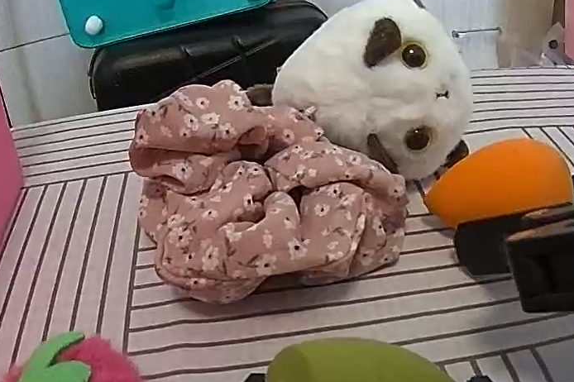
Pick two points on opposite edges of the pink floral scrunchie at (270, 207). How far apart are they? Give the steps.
Physical size ~ 9.2 cm
Opposite edges: (140, 209), (377, 161)
Apparent size = sqrt((377 - 140)**2 + (209 - 161)**2) = 242 px
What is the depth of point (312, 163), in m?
0.210
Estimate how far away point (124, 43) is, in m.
0.786
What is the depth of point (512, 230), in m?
0.200
